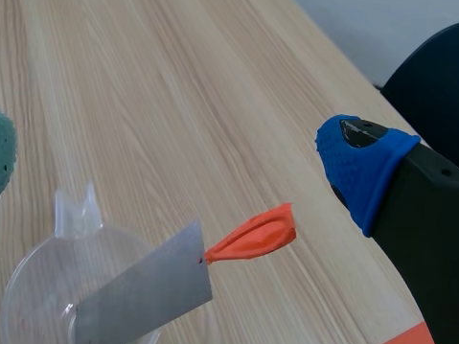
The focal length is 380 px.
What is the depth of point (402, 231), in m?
0.086
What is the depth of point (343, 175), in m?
0.103
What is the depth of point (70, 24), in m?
0.504
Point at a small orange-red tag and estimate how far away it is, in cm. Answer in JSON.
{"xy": [254, 238], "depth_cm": 17.5}
